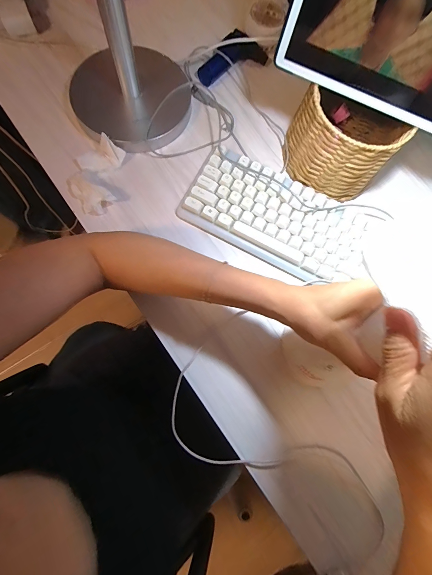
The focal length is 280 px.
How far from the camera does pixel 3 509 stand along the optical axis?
172 millimetres

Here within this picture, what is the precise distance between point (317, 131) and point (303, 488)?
0.442m

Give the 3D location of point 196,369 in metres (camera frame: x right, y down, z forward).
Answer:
(-0.025, 0.104, 0.357)

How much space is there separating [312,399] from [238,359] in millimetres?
107

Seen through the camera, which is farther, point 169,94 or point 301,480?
point 169,94

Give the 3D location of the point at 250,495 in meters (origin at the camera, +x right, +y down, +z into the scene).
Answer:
(0.119, 0.715, 0.960)

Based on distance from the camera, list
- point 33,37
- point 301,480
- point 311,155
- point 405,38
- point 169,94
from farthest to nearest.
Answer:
point 33,37 → point 169,94 → point 311,155 → point 301,480 → point 405,38

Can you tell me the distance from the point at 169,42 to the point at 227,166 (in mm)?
334

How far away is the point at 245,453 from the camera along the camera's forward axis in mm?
336

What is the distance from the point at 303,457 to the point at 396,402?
241 mm

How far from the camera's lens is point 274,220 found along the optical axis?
39.0cm

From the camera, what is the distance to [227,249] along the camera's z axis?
0.416 meters

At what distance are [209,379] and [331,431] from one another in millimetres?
167

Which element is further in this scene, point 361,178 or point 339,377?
point 361,178

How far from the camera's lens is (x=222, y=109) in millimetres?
434

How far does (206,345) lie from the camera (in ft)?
1.205

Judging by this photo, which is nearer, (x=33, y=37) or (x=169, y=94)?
(x=169, y=94)

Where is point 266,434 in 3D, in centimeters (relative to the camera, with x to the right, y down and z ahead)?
(6.1, 18.0, 34.2)

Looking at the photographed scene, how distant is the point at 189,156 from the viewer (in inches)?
16.97

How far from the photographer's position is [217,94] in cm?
46.9

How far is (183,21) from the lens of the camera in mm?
529

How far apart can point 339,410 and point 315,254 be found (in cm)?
20.4

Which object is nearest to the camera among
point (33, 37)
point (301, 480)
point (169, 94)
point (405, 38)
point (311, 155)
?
point (405, 38)
